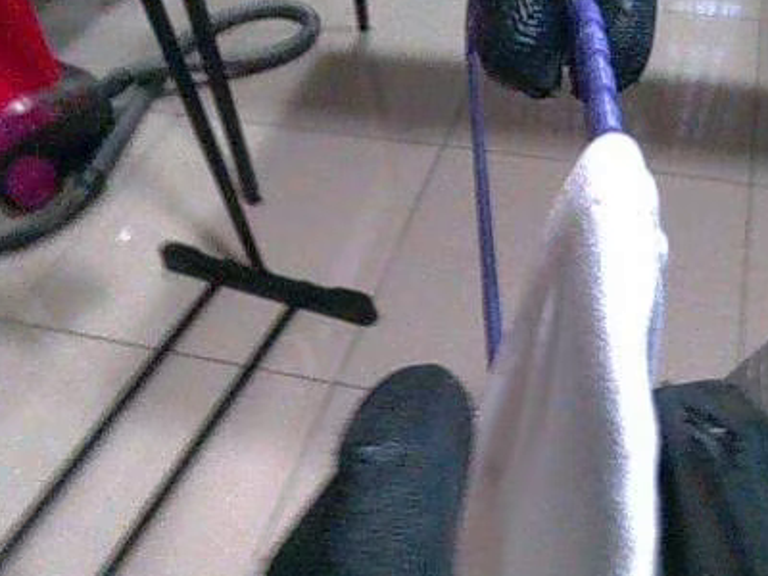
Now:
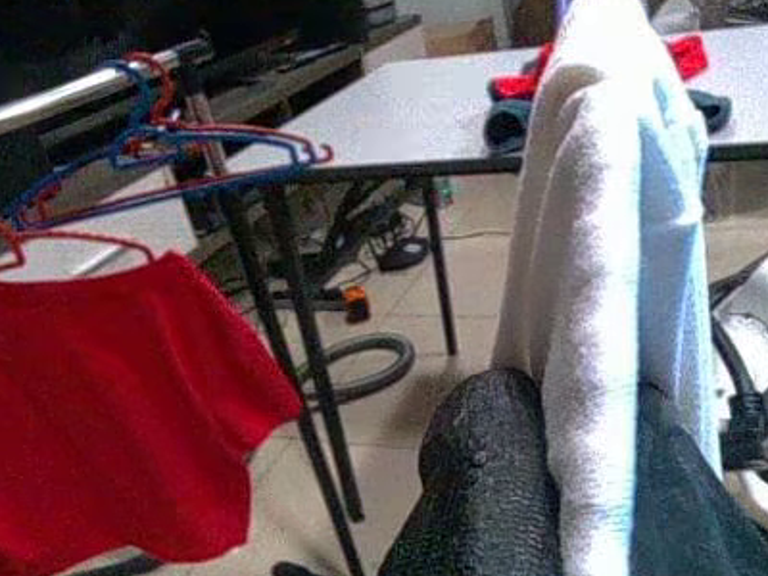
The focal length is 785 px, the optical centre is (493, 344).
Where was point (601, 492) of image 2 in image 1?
moved
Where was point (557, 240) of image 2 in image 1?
moved
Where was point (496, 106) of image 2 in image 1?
out of view
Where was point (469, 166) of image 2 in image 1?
out of view
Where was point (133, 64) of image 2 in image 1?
out of view
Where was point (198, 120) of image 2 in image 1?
out of view
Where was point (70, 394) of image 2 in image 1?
out of view
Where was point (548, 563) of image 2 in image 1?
on the gripper
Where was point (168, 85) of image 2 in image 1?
out of view
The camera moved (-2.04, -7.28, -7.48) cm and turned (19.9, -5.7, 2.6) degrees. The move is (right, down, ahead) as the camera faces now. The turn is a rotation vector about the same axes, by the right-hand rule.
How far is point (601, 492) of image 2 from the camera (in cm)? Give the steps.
Match in image 1: it moved, so can't triangulate
Depth by eye ≈ 6.5 cm
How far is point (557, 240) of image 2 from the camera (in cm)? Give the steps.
Match in image 1: it moved, so can't triangulate
Depth by eye ≈ 7.5 cm
